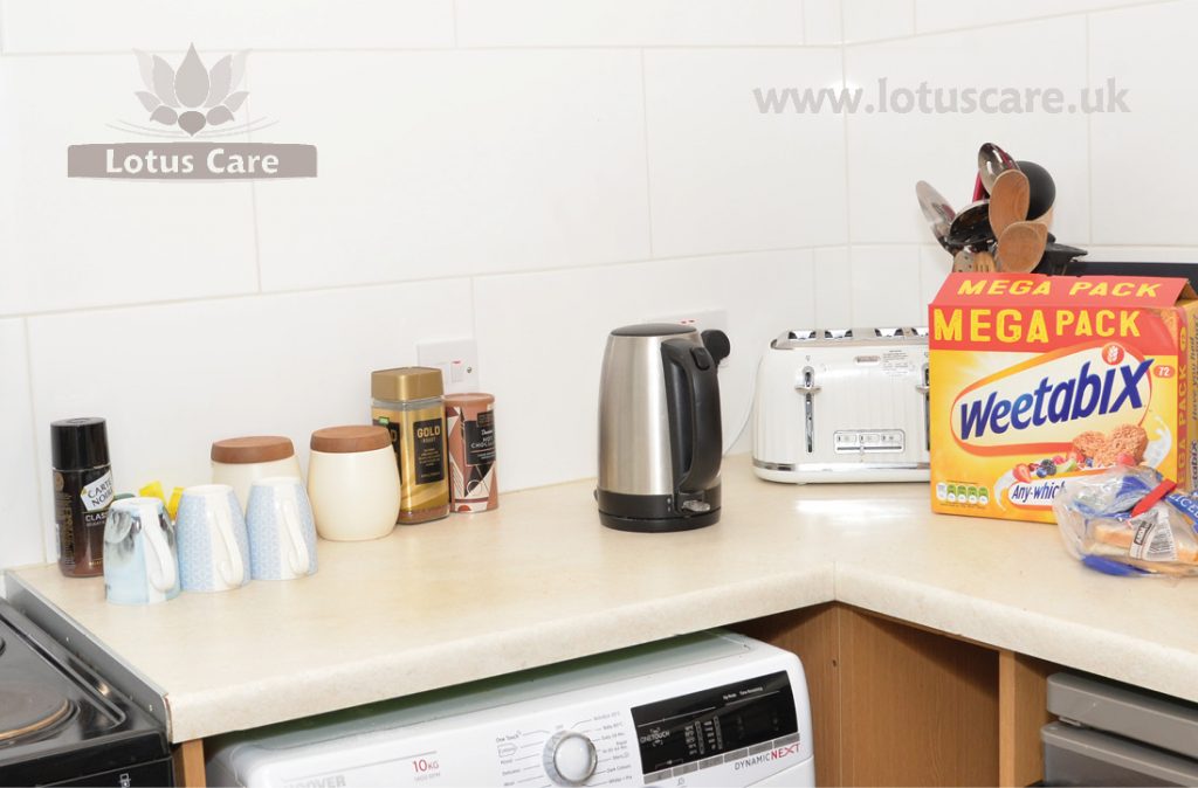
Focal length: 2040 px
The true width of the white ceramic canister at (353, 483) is 0.1 meters.
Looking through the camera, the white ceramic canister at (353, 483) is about 2.3 meters away.
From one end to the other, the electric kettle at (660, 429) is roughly 0.2 meters.
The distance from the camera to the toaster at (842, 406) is 2.5 meters.
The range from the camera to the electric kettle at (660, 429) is 2.3 meters.
